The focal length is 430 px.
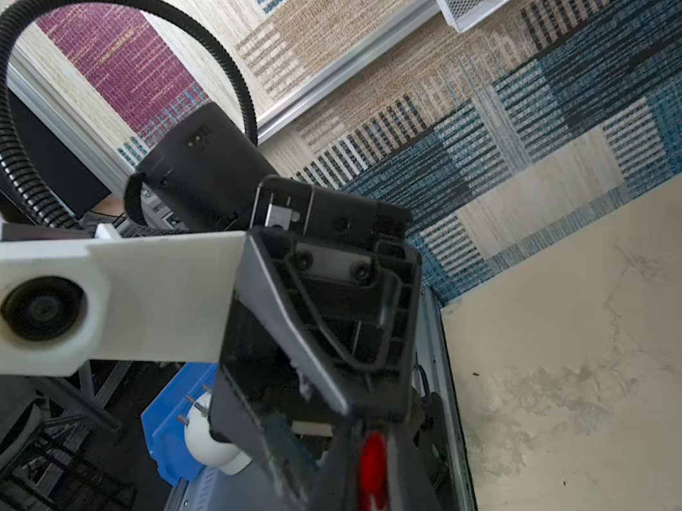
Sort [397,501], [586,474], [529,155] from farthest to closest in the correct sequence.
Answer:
[529,155] → [586,474] → [397,501]

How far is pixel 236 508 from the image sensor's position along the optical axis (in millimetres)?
733

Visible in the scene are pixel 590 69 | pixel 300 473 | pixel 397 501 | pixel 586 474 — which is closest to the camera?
pixel 397 501

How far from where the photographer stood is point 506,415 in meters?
0.526

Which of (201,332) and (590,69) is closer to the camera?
(201,332)

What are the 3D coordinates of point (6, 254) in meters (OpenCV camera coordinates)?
(-0.093, -0.001, 0.130)

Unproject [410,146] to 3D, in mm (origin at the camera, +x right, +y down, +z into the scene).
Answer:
(111, -161, 661)

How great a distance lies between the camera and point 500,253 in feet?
2.443

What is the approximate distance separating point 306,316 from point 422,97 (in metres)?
0.556

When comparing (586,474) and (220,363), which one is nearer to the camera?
(220,363)

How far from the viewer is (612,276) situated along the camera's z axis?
548 mm

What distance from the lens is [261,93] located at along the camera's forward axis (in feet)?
2.068

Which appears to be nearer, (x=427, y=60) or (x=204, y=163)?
(x=204, y=163)

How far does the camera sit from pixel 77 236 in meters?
0.154

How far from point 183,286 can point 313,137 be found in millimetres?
536

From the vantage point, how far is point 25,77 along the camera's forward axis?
24.41 inches

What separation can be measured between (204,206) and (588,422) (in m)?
0.445

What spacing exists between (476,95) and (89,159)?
23.31 inches

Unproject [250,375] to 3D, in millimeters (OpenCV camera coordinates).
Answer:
(-32, 40, 166)

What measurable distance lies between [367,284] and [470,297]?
1.932 ft

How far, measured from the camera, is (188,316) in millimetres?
165

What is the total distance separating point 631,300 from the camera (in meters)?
0.509

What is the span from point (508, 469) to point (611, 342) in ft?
0.593
